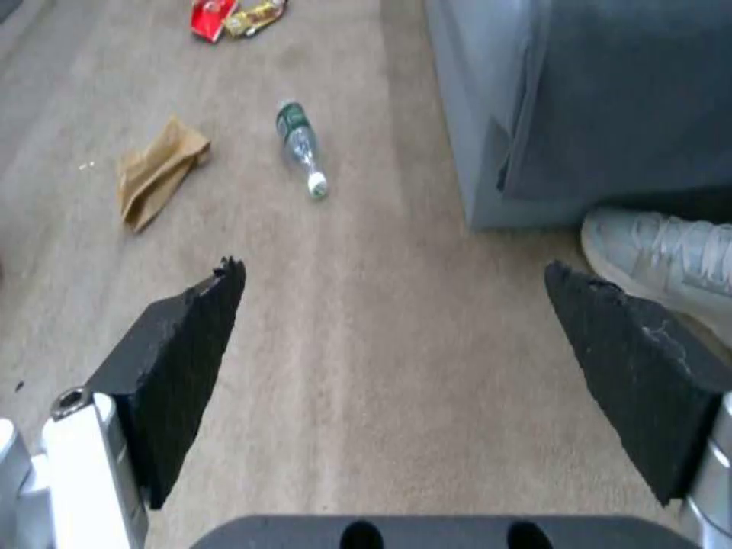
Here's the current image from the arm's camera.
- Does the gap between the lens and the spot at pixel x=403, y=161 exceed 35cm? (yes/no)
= yes
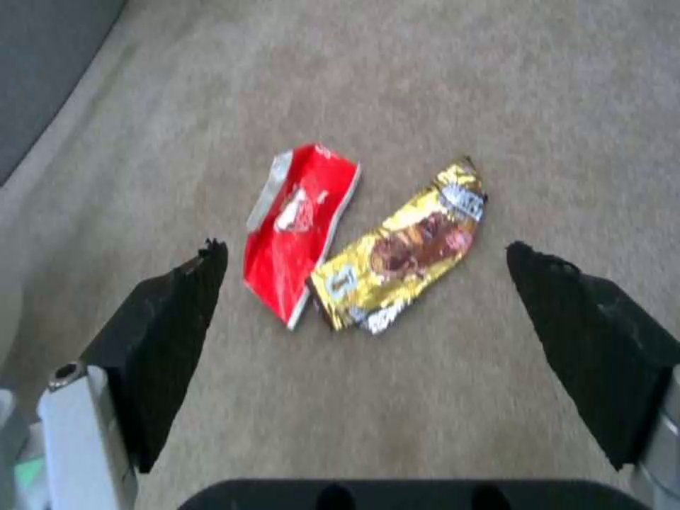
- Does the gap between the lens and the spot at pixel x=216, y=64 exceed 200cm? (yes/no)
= no
